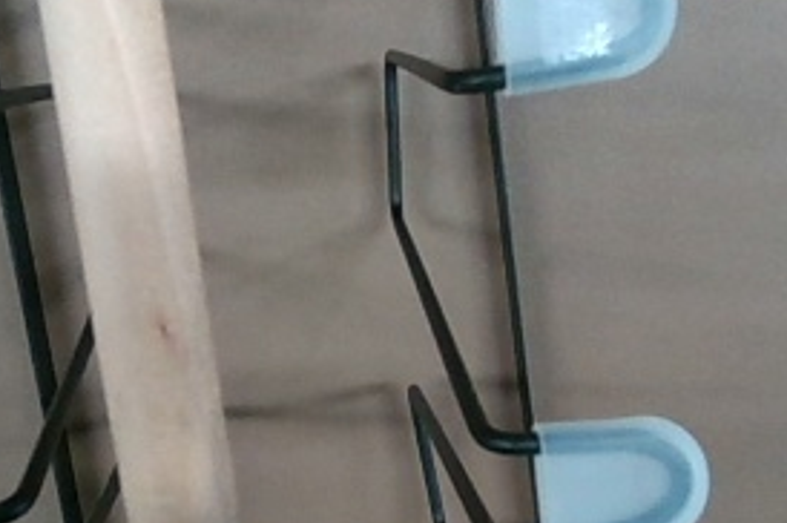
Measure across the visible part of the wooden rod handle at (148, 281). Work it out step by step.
Physical size ≈ 1.3 cm
Opposite edges: (87, 291), (200, 273)
Size in the image = sqrt((200 - 87)^2 + (291 - 273)^2) = 114 px
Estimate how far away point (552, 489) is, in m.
0.158
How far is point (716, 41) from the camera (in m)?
0.294
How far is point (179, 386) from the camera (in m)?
0.128
